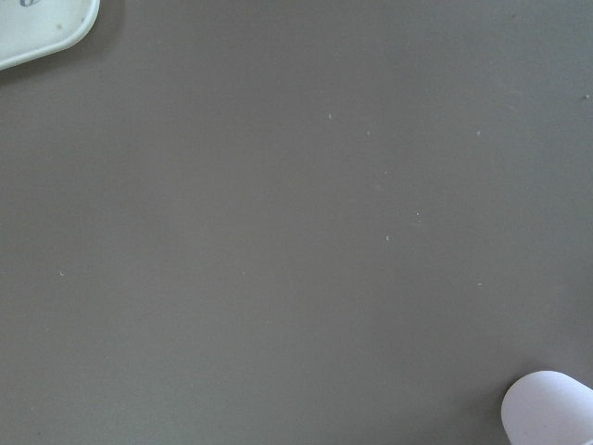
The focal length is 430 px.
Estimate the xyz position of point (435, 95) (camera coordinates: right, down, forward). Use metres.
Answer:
(0.087, -0.081, 0.270)

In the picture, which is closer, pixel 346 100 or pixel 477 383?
pixel 346 100

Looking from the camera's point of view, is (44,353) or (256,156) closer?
(256,156)

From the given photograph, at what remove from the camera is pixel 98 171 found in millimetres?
285

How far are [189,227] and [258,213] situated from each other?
1.85 inches

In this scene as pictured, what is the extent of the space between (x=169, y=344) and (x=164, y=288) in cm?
4.0

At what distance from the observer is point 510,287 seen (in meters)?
0.285

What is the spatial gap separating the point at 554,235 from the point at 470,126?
9.0cm

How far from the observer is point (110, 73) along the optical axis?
0.276 meters

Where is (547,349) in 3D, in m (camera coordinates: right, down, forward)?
(0.169, 0.084, 0.290)

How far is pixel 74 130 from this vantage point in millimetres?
282

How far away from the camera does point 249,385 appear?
0.301m

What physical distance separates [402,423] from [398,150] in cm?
18.8

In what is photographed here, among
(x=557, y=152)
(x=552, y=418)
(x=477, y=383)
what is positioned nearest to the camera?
(x=552, y=418)

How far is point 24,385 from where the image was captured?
0.307 m

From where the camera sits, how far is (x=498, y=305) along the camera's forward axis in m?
0.287

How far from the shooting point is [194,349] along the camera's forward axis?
299 mm

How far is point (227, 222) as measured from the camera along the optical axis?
11.26 inches

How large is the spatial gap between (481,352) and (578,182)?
12.8cm

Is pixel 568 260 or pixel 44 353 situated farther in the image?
pixel 44 353

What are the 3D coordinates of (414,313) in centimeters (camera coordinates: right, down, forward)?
(7.9, 6.0, 29.0)

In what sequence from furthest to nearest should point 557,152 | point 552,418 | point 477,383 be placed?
point 477,383 > point 557,152 > point 552,418

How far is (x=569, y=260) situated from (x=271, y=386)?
21.6 cm
